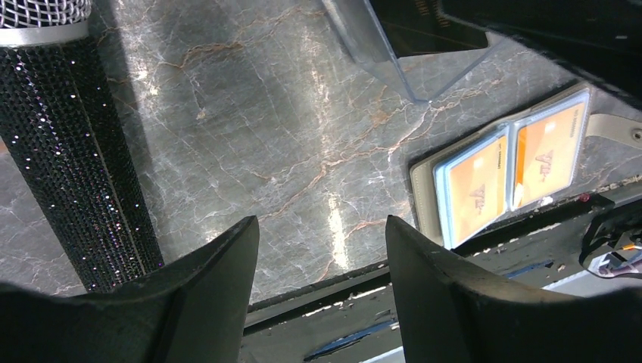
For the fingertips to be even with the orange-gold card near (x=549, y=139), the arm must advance 105 mm.
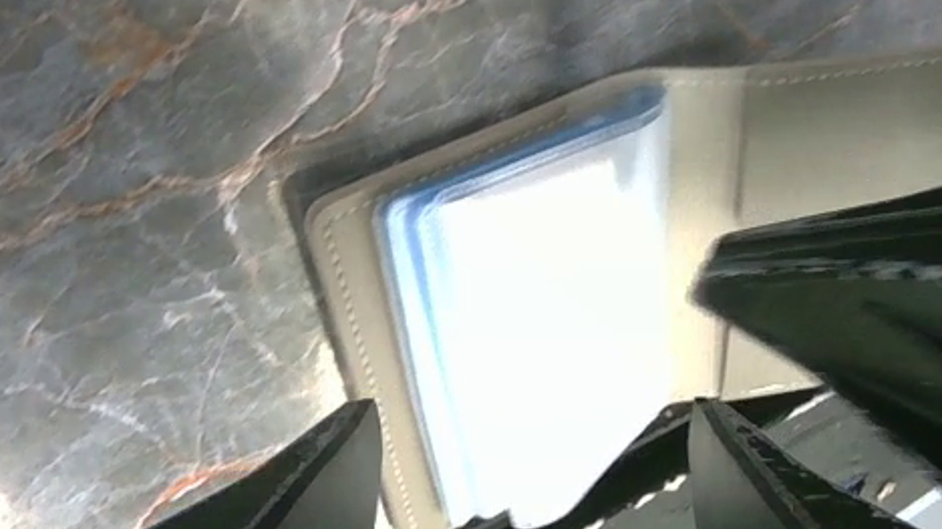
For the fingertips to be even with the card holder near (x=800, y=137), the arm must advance 75 mm.
